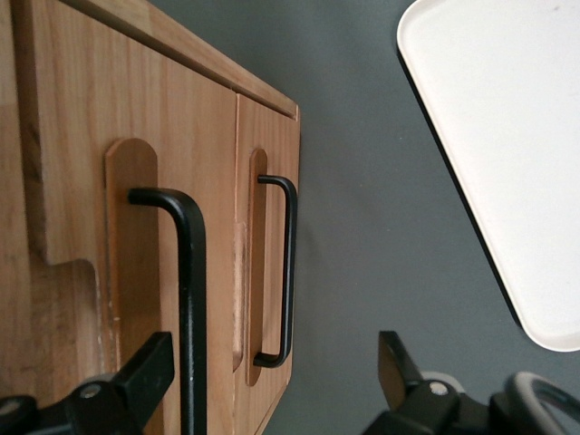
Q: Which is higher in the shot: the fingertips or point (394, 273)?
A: point (394, 273)
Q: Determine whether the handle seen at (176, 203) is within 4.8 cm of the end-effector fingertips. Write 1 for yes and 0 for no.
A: 0
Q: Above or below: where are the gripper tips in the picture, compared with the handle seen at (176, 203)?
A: below
